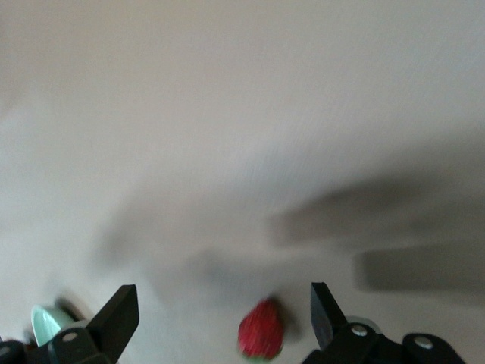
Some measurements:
gap between jaw tips and the red strawberry at pixel (261,329)?
Around 2 inches
